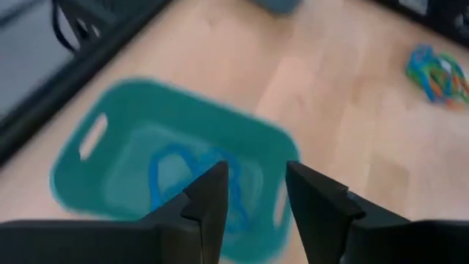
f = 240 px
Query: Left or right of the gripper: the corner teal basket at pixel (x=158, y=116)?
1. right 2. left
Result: 2
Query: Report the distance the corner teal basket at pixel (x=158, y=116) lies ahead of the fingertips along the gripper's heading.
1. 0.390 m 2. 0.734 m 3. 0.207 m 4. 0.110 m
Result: 4
